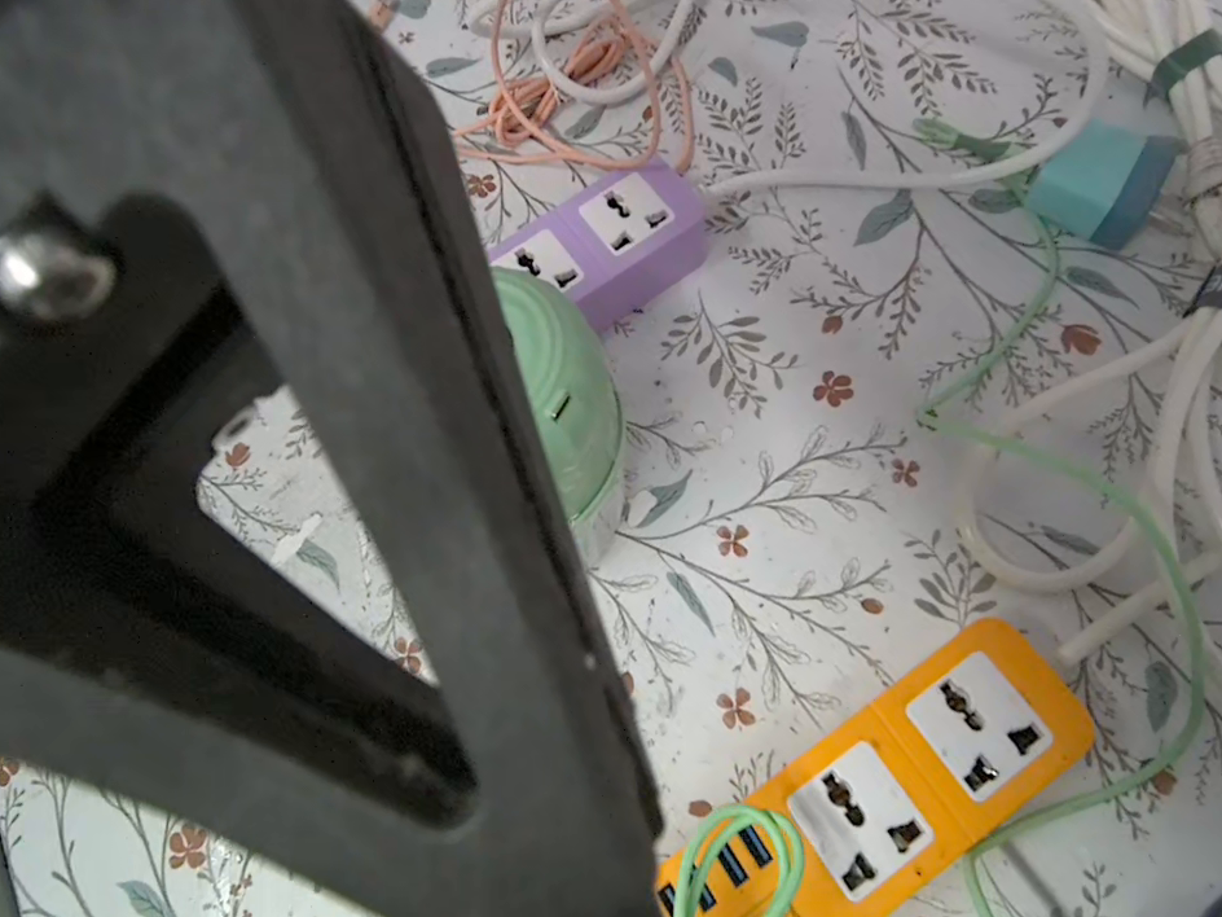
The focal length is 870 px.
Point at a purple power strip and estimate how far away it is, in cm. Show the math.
Pixel: (614, 242)
Edges: (574, 197), (645, 302)
Apparent span = sqrt((645 - 574)**2 + (302 - 197)**2) = 127 px
True span ~ 5.7 cm
Depth = focal length * true span / apparent span = 870 * 5.7 / 127 = 39.0 cm
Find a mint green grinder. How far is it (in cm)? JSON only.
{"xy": [562, 362], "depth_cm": 27.4}
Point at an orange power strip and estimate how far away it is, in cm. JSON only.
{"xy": [933, 766], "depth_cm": 28.3}
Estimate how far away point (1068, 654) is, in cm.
31.1
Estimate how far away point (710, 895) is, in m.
0.276
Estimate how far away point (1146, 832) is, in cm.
29.3
